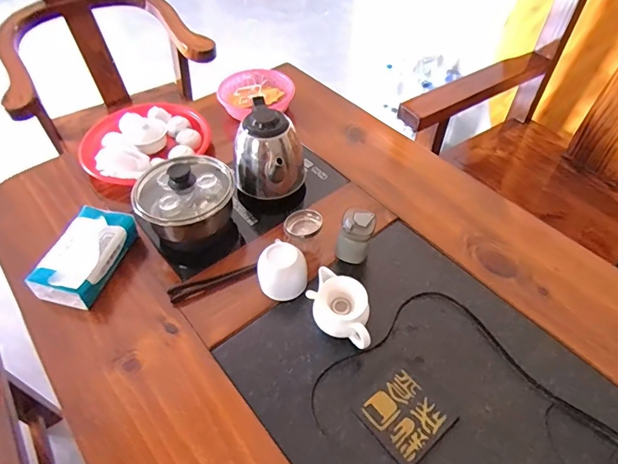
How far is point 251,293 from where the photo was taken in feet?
2.192

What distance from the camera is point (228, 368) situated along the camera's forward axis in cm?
58.6

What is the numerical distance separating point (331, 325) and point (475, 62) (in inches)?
62.56

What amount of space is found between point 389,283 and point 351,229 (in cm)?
11.1

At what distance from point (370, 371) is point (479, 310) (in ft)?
0.662

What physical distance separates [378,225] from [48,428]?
1.068 m

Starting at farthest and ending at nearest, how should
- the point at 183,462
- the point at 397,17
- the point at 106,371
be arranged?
the point at 397,17 > the point at 106,371 > the point at 183,462

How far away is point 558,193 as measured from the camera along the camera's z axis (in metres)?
1.293

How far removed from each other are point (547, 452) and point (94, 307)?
66.6 centimetres

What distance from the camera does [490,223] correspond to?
2.492 ft

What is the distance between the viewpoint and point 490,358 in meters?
0.609

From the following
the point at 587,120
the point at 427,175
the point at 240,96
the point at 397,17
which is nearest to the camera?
the point at 427,175

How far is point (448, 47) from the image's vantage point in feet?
5.919

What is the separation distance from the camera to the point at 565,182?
1264 mm

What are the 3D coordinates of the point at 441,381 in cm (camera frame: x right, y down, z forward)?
(18.1, 20.5, 58.5)

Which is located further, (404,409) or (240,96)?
(240,96)

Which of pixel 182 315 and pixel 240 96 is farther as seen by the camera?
pixel 240 96

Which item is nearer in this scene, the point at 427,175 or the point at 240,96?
the point at 427,175

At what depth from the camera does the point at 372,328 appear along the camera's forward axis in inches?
24.94

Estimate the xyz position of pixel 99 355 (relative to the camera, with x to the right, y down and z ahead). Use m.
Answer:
(-0.301, 0.177, 0.613)

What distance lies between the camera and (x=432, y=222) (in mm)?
762

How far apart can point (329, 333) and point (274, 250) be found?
0.483 ft

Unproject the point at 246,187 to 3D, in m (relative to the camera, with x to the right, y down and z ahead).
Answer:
(-0.116, -0.082, 0.796)
